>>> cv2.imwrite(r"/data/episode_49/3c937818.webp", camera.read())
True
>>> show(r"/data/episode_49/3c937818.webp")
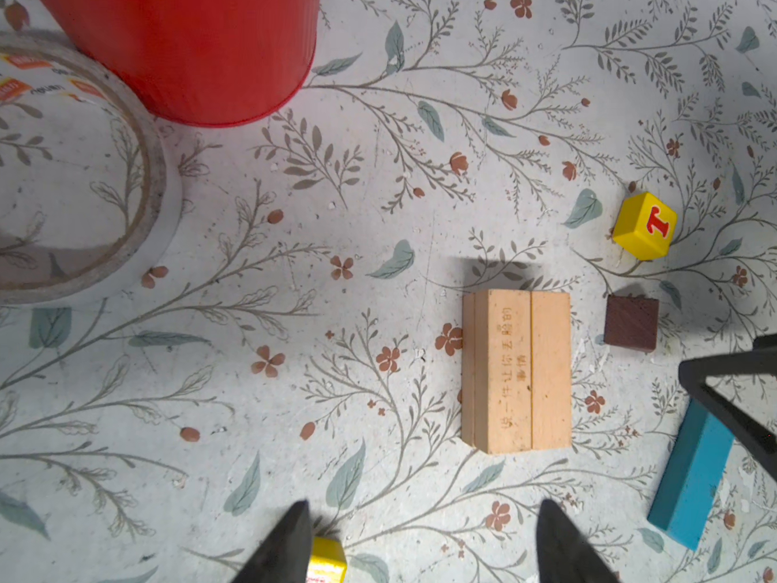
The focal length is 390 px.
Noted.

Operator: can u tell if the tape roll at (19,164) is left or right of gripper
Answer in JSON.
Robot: {"estimate": "left"}
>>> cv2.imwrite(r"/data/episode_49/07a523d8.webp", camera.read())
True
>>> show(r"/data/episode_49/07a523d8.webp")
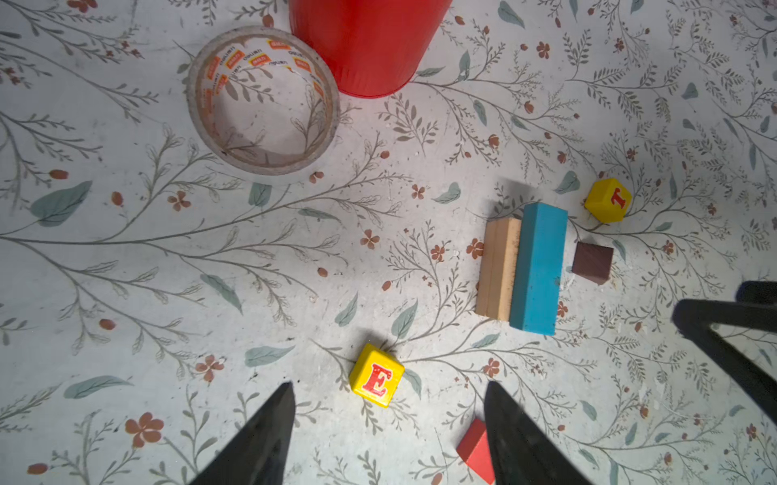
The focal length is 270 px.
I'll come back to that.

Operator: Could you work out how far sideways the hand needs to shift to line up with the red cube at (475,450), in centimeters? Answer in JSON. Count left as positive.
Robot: {"left_cm": -6.8}
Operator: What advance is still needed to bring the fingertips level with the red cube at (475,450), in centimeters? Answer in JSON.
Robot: {"estimate_cm": 5.8}
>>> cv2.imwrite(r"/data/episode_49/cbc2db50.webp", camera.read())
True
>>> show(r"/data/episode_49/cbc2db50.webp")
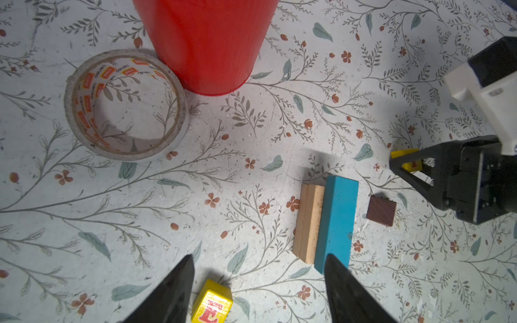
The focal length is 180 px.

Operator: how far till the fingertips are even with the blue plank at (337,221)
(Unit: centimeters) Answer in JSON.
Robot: {"estimate_cm": 7.2}
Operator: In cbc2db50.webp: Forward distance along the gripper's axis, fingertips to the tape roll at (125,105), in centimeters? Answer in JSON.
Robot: {"estimate_cm": 12.0}
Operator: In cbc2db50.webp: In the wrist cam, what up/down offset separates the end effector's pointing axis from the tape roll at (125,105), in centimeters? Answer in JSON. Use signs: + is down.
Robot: {"down_cm": -5.4}
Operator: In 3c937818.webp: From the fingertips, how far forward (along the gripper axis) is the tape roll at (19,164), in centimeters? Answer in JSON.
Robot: {"estimate_cm": 10.3}
